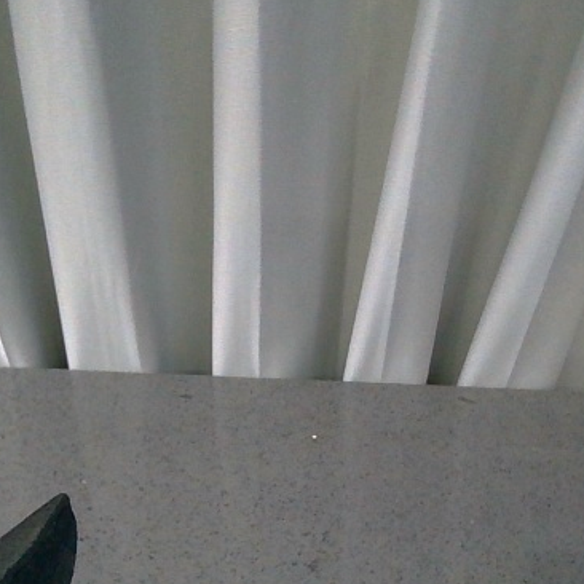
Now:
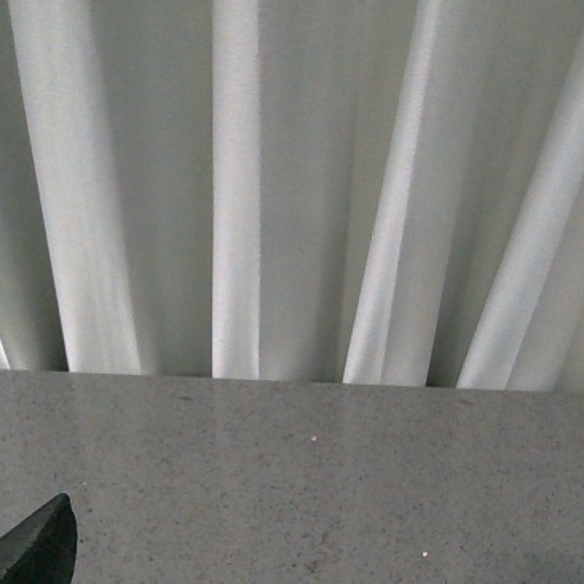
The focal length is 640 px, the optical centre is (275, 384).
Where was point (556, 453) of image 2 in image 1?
[557, 452]
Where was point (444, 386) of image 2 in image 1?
[445, 384]
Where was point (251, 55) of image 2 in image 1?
[251, 51]
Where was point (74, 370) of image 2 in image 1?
[73, 368]
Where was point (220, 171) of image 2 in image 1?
[221, 168]
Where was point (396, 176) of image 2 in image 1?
[397, 173]
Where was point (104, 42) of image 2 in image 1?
[104, 38]
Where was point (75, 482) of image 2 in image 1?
[75, 480]
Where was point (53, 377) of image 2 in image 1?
[52, 374]
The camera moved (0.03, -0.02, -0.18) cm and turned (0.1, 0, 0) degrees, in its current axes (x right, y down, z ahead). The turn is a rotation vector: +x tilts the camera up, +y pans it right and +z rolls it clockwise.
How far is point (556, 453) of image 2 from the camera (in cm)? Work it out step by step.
In image 1: (557, 452)
Lens distortion: small
With the camera's turn undone = (557, 452) rotated by (-0.1, 0, 0) degrees = (557, 453)
Disparity in x = 557 - 556 = 1 px, too small to triangulate
Estimated depth: about 56.3 cm
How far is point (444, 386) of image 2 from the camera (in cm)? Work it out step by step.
In image 1: (445, 384)
Lens distortion: small
With the camera's turn undone = (445, 384) rotated by (-0.1, 0, 0) degrees = (445, 385)
Disparity in x = 445 - 444 = 1 px, too small to triangulate
Estimated depth: about 67.7 cm
